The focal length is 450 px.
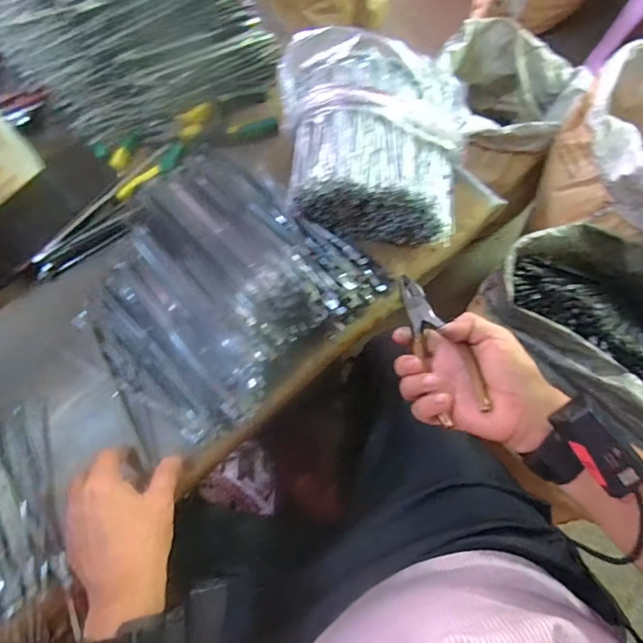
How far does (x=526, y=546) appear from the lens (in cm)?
45.6

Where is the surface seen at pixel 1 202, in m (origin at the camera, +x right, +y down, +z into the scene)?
(-0.341, -0.130, 0.506)

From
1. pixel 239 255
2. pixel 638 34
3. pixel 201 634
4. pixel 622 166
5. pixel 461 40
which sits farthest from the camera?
pixel 638 34

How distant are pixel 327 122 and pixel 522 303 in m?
0.346

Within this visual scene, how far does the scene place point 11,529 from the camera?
15.90 inches

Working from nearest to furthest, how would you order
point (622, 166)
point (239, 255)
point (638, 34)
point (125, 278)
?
point (239, 255) < point (125, 278) < point (622, 166) < point (638, 34)

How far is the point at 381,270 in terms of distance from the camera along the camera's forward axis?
1.576 ft

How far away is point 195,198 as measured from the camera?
45.3 centimetres

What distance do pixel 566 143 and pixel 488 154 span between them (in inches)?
5.46

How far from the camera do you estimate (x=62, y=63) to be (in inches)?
20.11

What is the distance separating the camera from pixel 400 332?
1.307 feet

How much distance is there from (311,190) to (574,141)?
1.683ft

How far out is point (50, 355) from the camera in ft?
1.544

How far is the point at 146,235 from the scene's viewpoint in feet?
1.470

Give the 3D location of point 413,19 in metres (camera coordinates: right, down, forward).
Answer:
(0.360, -1.155, 1.661)

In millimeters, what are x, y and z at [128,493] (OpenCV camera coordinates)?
(-144, 130, 354)

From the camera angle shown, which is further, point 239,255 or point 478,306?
point 478,306

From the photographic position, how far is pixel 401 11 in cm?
165.4

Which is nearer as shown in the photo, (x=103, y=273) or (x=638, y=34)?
(x=103, y=273)

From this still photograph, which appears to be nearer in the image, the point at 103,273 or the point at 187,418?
the point at 187,418

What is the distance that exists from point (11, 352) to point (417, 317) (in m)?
0.410

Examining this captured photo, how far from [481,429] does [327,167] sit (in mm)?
279

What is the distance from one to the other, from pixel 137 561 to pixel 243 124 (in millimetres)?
459
